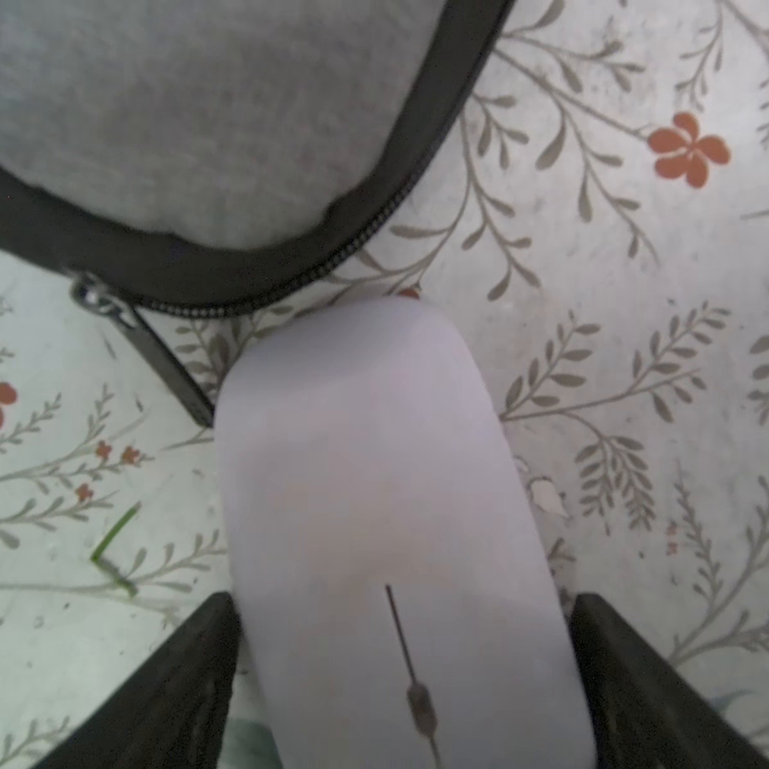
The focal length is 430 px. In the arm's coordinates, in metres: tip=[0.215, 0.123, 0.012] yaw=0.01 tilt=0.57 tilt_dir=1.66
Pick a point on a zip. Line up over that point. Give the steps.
Zip: at (261, 294)
Where the gripper would land: (409, 618)
Gap right in the image ≈ -0.024 m
Gap up in the image ≈ 0.062 m
Image right, in the arm's axes = (cos(yaw), sin(yaw)) = (cos(0.01), sin(0.01)) = (1.000, 0.010)
Image up, in the arm's axes = (-sin(yaw), cos(yaw)) = (-0.010, 1.000)
Move = gap right × image right + gap up × image up = -0.024 × (1.000, 0.010) + 0.062 × (-0.010, 1.000) = (-0.025, 0.062) m
Goal = tip + move = (0.215, 0.123) + (-0.025, 0.062) = (0.190, 0.185) m
Distance to move = √((-0.025)² + 0.062²) = 0.067 m
Lined up before moving (within 0.02 m)? 0.067 ≥ 0.02, so no
